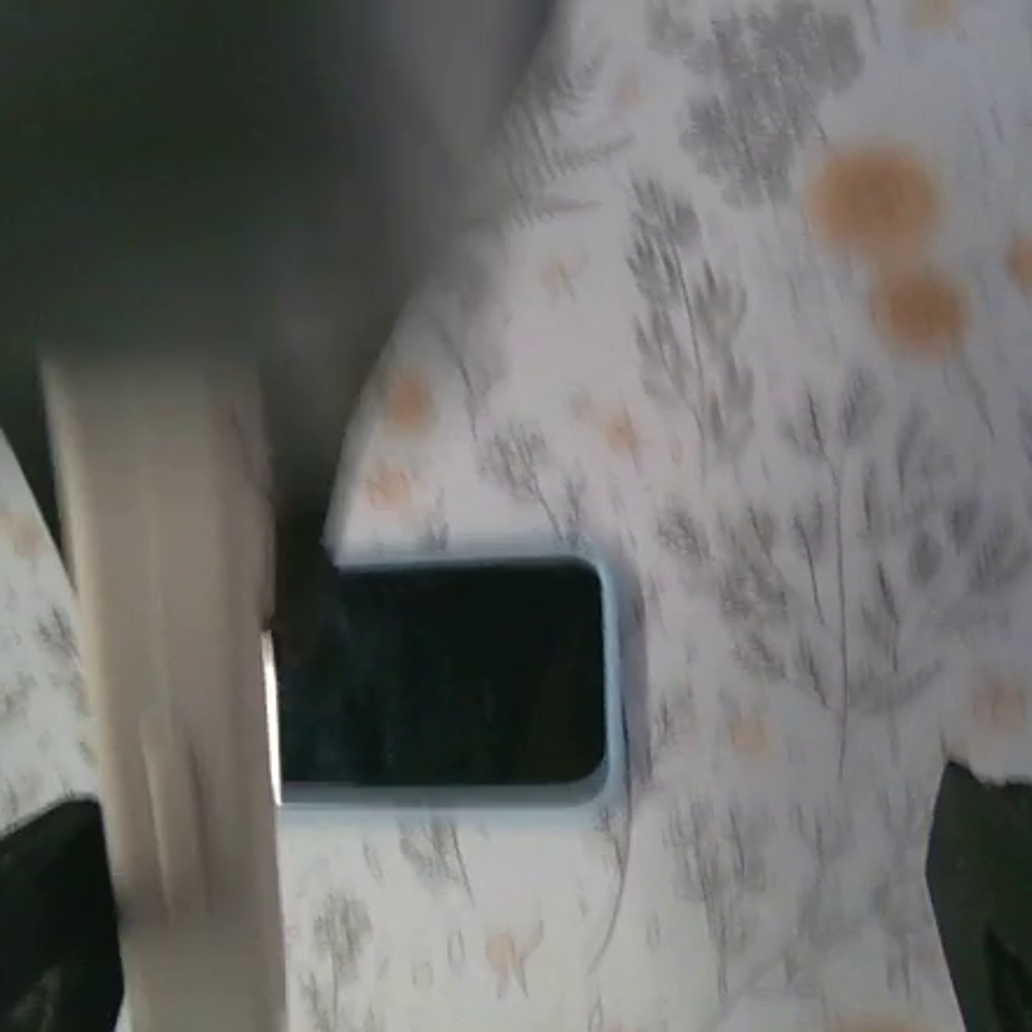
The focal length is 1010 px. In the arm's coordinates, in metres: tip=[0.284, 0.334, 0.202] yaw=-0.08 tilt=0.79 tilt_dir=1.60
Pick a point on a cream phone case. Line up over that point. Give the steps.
Cream phone case: at (167, 520)
Going straight down, the gripper lands at: (643, 848)
Offset right in the image ≈ -0.020 m
Offset up in the image ≈ 0.019 m
Image right, in the arm's axes = (cos(yaw), sin(yaw)) = (cos(-0.08), sin(-0.08)) = (0.997, -0.080)
Image up, in the arm's axes = (-sin(yaw), cos(yaw)) = (0.080, 0.997)
Move = offset right × image right + offset up × image up = -0.020 × (0.997, -0.080) + 0.019 × (0.080, 0.997) = (-0.018, 0.021) m
Goal = tip + move = (0.284, 0.334) + (-0.018, 0.021) = (0.266, 0.355) m
Length of the move = √((-0.018)² + 0.021²) = 0.028 m
Lined up to begin with (within 0.02 m)? 0.028 ≥ 0.02, so no
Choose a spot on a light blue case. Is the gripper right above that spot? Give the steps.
Light blue case: at (312, 806)
Going straight down, the gripper lands at: (643, 848)
Offset right in the image ≈ -0.096 m
Offset up in the image ≈ 0.011 m
Image right, in the arm's axes = (cos(yaw), sin(yaw)) = (cos(-0.08), sin(-0.08)) = (0.997, -0.080)
Image up, in the arm's axes = (-sin(yaw), cos(yaw)) = (0.080, 0.997)
Move = offset right × image right + offset up × image up = -0.096 × (0.997, -0.080) + 0.011 × (0.080, 0.997) = (-0.095, 0.019) m
Goal = tip + move = (0.284, 0.334) + (-0.095, 0.019) = (0.189, 0.353) m
Length of the move = √((-0.095)² + 0.019²) = 0.097 m
Lined up (within 0.02 m)? 0.097 ≥ 0.02, so no
